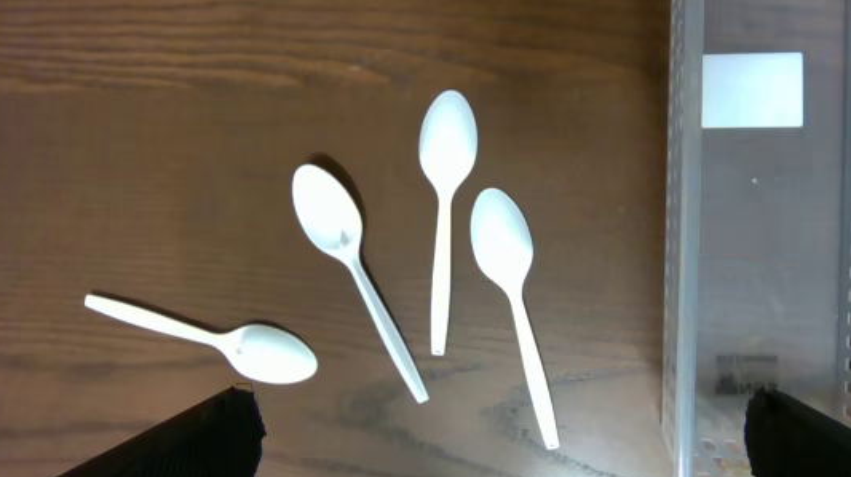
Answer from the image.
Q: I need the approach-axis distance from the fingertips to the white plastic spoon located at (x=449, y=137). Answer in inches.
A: ~9.8 inches
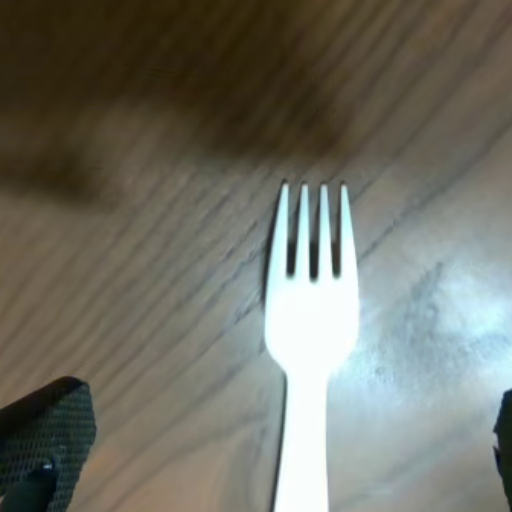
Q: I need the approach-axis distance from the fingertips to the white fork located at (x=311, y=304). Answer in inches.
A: ~2.0 inches
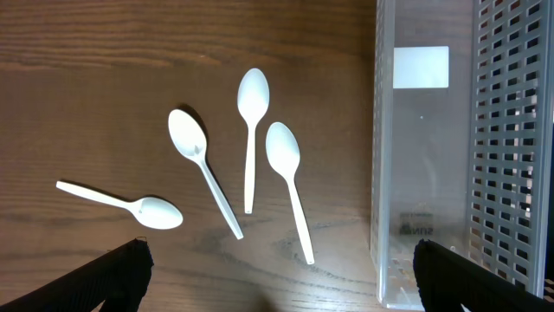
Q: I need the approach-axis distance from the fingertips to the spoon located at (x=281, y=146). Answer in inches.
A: ~8.9 inches
